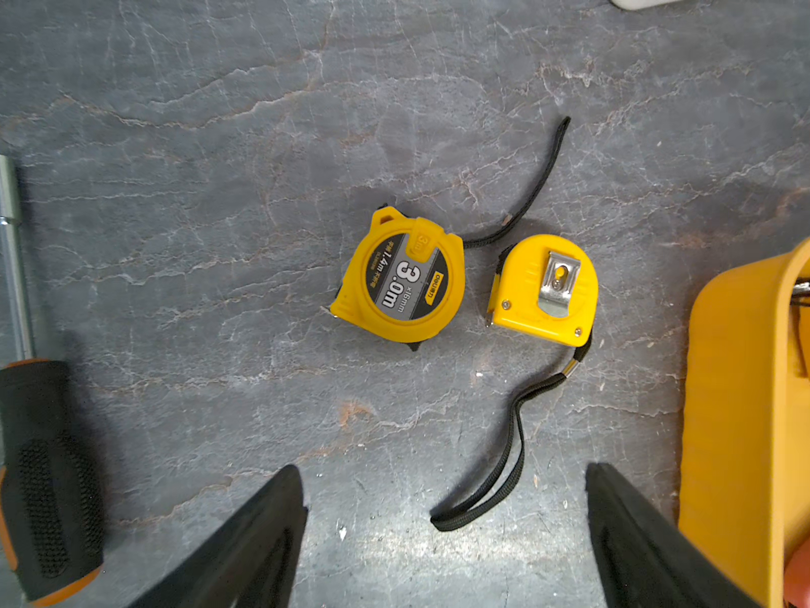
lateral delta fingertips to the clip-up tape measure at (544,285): Roughly 0.056 m right for the clip-up tape measure at (544,285).
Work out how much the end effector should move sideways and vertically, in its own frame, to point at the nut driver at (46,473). The sideways and vertical offset from the gripper's axis to the nut driver at (46,473) is 0.168 m left and 0.040 m down.
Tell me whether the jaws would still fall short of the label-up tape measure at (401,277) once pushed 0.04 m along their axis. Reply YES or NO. YES
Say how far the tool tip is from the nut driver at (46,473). About 0.177 m.
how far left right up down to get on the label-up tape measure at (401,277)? Move the gripper 0.019 m left and 0.020 m up.
